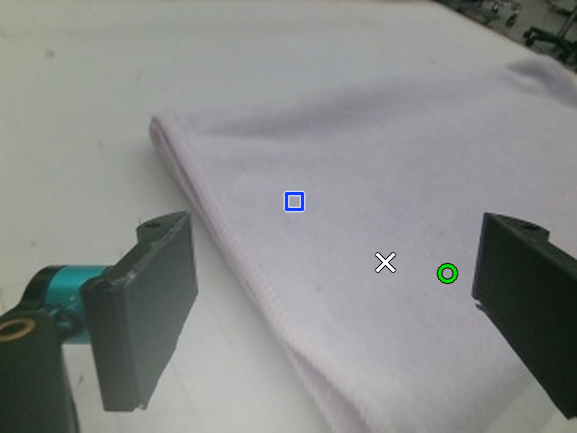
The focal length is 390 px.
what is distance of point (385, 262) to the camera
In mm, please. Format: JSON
{"answer_mm": 180}
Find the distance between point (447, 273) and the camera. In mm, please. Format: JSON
{"answer_mm": 183}
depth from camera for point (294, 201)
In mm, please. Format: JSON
{"answer_mm": 197}
